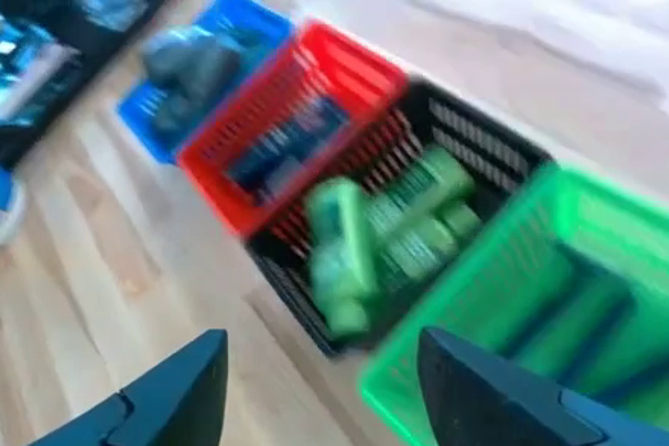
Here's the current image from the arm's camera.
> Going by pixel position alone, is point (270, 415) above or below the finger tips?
below
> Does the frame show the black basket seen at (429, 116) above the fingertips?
yes
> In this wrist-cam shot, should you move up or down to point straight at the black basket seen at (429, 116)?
up
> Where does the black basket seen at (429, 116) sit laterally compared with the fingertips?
8.2 cm to the right
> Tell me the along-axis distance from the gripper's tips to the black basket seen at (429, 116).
23.8 cm
